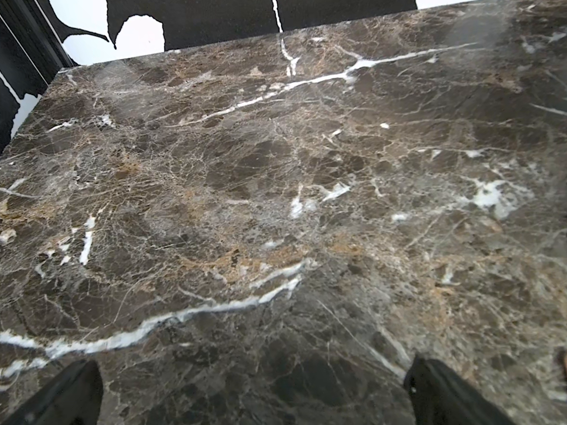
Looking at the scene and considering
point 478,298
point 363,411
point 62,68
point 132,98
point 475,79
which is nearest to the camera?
point 363,411

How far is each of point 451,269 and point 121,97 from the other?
0.330 m

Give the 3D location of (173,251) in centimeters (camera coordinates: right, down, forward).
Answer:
(-7.3, 2.3, 20.8)

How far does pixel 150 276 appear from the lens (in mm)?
199

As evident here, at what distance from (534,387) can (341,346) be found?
79 millimetres

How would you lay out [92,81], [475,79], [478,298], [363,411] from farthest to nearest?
[92,81] > [475,79] > [478,298] > [363,411]

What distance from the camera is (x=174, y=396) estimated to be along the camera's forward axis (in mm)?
160

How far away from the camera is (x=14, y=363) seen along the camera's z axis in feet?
0.572

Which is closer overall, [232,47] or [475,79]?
[475,79]

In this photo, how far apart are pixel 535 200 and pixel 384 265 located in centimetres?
9.9

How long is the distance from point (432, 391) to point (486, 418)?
0.020 m

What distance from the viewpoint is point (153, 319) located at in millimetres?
183

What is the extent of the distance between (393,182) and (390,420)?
129 millimetres

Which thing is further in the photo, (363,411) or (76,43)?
(76,43)

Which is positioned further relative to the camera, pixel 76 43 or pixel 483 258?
pixel 76 43

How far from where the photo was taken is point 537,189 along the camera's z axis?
0.687 ft

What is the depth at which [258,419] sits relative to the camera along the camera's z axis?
0.152 meters

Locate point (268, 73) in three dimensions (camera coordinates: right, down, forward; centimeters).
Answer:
(-1.6, -13.2, 31.8)

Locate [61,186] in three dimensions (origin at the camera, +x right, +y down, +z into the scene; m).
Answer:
(-0.187, -0.021, 0.255)

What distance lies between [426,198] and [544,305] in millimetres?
75

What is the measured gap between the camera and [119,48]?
15.45 inches

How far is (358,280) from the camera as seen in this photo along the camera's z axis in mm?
186

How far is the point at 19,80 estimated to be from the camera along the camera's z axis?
1.147ft
